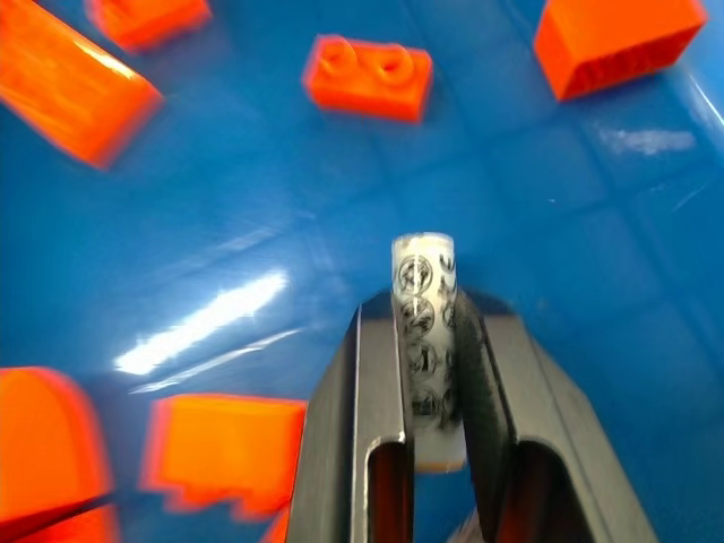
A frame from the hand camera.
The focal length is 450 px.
**How far does the spot at column 125, row 71 lie from the point of view of this shot in meters?**
0.135

**Check whether the distance from the camera to the battery at column 425, row 329 is below 0.041 metres. Reply YES or NO.**
NO

**Check if the spot at column 656, row 367 is closer to camera than the spot at column 278, row 141. Reply YES or NO.**
YES

**Tell me the distance from the camera to the spot at column 664, row 410. Measure in meters.**
0.103

**What's the camera's distance to the spot at column 601, row 382 in meters?**
0.106

**Is the spot at column 408, row 204 less than 0.19 metres from the camera? Reply YES or NO.**
YES

**How long would a straight line from the battery at column 425, row 329 to the spot at column 125, row 71 be in meters?**
0.120

